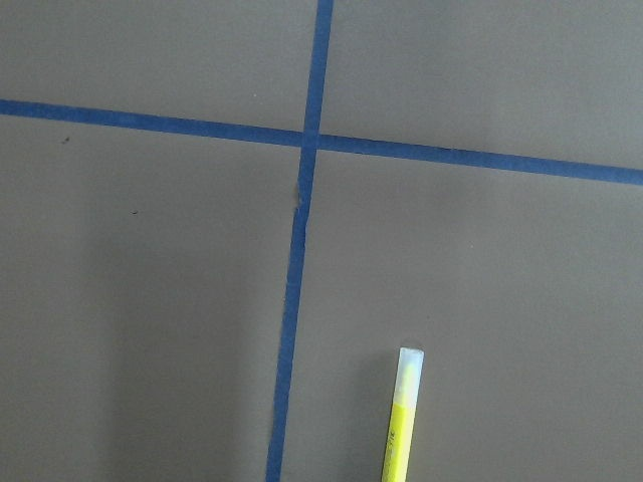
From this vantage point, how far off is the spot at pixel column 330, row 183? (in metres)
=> 0.310 m
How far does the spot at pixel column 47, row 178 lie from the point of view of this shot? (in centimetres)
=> 30.7 cm
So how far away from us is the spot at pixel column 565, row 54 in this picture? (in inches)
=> 12.1 in
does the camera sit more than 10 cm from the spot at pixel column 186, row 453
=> yes
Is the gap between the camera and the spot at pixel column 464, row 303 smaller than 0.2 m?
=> no
